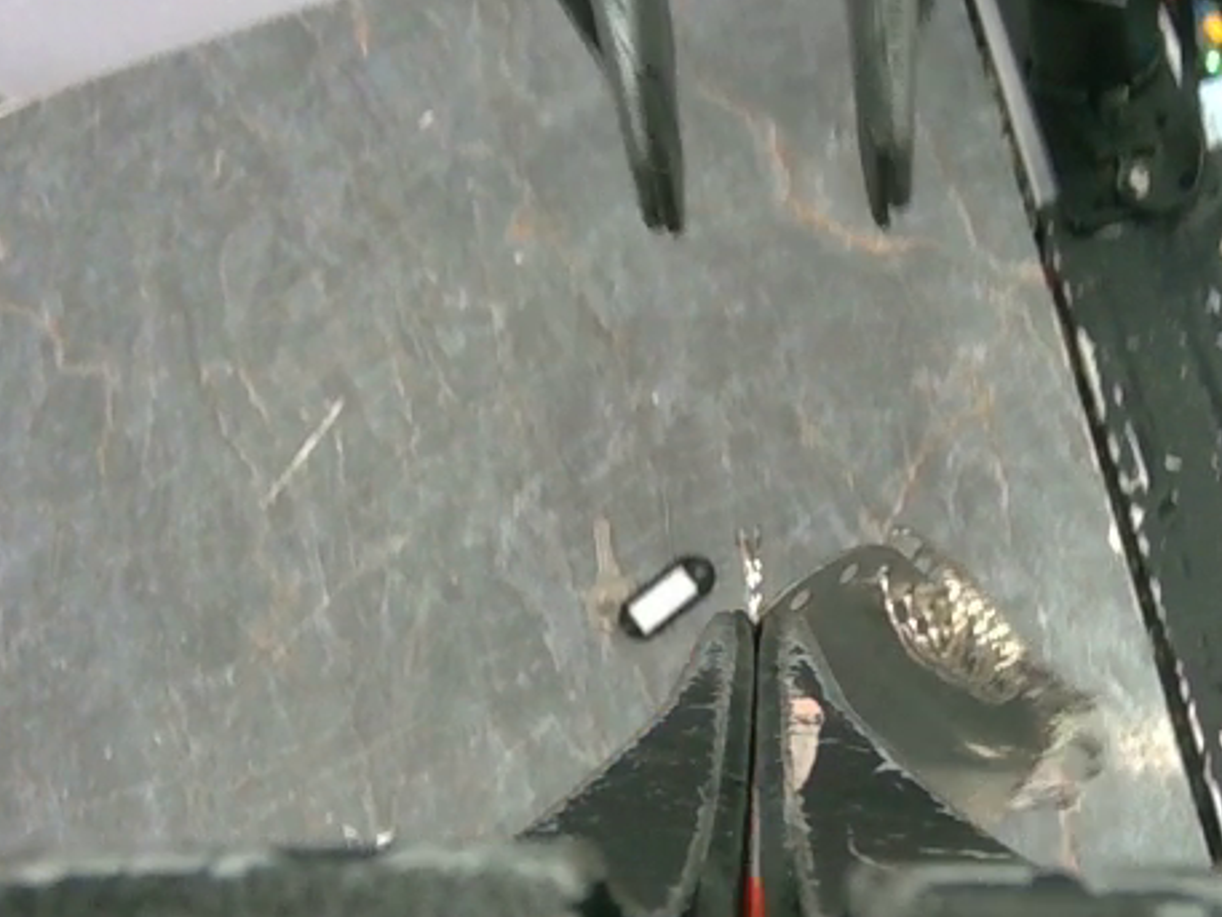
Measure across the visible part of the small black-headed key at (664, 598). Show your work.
Physical span ≈ 4.8 cm
Opposite edges: (623, 631), (709, 562)
Span in the image = √((709 − 623)² + (631 − 562)²) = 110 px
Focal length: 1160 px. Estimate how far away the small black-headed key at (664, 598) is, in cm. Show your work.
Depth = focal length × physical span ÷ span in the image = 1160 × 4.8 ÷ 110 = 50.6 cm
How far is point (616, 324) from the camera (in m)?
0.59
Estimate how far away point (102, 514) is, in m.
0.62
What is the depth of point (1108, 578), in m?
0.47
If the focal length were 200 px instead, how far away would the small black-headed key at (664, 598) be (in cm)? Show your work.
Depth = focal length × physical span ÷ span in the image = 200 × 4.8 ÷ 110 = 8.7 cm
